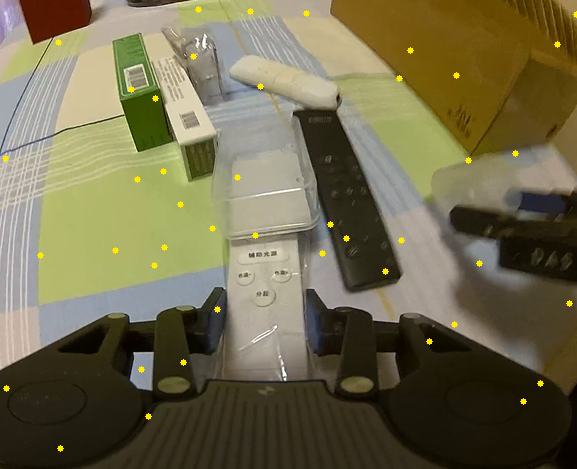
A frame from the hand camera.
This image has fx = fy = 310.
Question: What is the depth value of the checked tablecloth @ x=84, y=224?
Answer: 18.6 centimetres from the camera.

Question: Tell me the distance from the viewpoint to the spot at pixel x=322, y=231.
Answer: Estimated at 20.7 centimetres.

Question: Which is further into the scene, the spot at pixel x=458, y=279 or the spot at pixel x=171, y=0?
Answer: The spot at pixel x=171, y=0 is further away.

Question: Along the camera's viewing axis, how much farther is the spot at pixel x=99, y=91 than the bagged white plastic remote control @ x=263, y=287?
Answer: It's 10.5 centimetres farther away.

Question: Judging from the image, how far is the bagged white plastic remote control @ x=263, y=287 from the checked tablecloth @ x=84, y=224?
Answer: Around 13.7 centimetres.

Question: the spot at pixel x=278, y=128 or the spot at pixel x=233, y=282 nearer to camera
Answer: Should be the spot at pixel x=233, y=282.

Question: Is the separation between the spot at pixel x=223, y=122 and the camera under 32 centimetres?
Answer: yes

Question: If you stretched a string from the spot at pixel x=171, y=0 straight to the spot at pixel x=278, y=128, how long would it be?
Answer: Looks like 39.1 centimetres.

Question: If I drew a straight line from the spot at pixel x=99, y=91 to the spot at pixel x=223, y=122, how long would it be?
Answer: Best guess: 15.0 centimetres.

